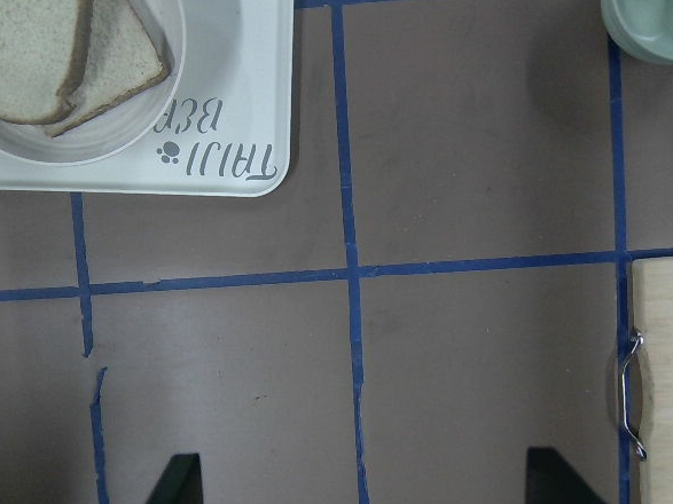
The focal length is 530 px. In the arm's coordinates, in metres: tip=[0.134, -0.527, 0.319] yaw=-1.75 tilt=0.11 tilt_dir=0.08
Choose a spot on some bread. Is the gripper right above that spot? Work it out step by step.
Bread: pixel (18, 46)
Going straight down, the gripper lands at: (346, 332)
Gap right in the picture ≈ -0.261 m
Gap up in the picture ≈ 0.245 m
Picture right, in the arm's axes = (cos(yaw), sin(yaw)) = (cos(-1.75), sin(-1.75)) = (-0.178, -0.984)
Picture up, in the arm's axes = (-sin(yaw), cos(yaw)) = (0.984, -0.178)
Move = gap right · picture right + gap up · picture up = -0.261 · (-0.178, -0.984) + 0.245 · (0.984, -0.178) = (0.288, 0.213) m
Goal = tip + move = (0.134, -0.527) + (0.288, 0.213) = (0.422, -0.314) m
Length of the move = √(0.288² + 0.213²) = 0.358 m
Lined up (within 0.02 m)? 0.358 ≥ 0.02, so no
